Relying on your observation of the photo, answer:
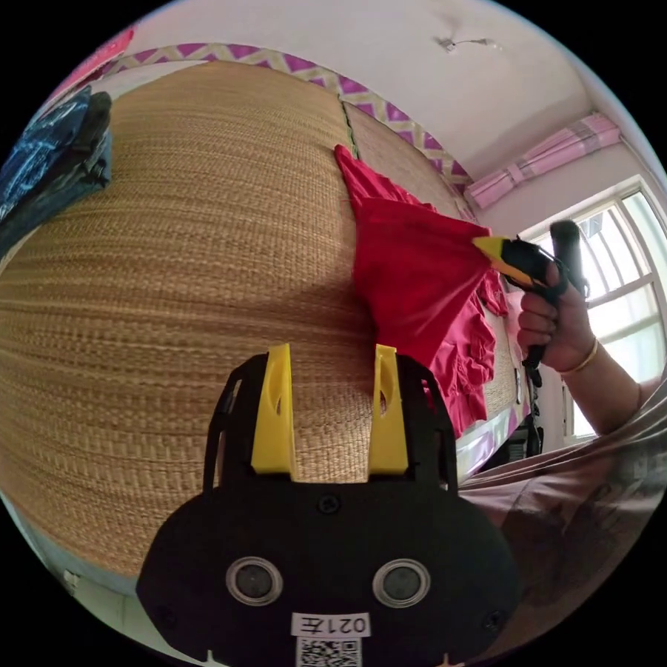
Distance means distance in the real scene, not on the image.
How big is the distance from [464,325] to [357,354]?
17.14 inches

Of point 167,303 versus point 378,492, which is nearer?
point 378,492

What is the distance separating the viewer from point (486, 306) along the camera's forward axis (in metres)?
0.75

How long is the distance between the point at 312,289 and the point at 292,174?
259 millimetres

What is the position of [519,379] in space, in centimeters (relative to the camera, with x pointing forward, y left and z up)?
(87.4, -103.6, -24.0)

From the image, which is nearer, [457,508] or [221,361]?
[457,508]

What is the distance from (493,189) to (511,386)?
1.68 meters

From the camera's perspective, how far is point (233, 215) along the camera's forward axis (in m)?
0.25

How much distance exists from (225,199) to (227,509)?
345 millimetres

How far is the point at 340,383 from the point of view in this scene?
271 mm

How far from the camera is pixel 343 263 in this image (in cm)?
34.0

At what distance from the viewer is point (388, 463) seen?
6.0cm

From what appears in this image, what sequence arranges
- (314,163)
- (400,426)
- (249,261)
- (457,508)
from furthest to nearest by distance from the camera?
(314,163), (249,261), (400,426), (457,508)

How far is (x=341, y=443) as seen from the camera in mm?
245

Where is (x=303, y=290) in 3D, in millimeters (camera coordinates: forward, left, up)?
(281, 41, 58)

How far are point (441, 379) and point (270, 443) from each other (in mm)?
431

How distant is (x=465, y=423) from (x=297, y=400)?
468mm

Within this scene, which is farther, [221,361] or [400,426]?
[221,361]

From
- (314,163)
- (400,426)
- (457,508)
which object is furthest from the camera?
(314,163)

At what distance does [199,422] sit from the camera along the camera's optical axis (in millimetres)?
169

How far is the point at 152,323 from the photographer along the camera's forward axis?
16.8 cm

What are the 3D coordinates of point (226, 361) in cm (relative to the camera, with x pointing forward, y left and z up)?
(20.1, 11.1, -2.8)

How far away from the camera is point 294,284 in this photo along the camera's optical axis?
10.83 inches
